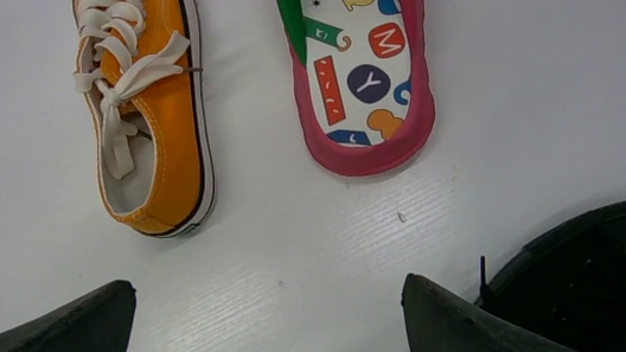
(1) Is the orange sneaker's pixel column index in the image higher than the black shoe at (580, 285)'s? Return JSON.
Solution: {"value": "no"}
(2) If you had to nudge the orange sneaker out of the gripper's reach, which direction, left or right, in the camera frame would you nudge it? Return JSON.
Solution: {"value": "left"}
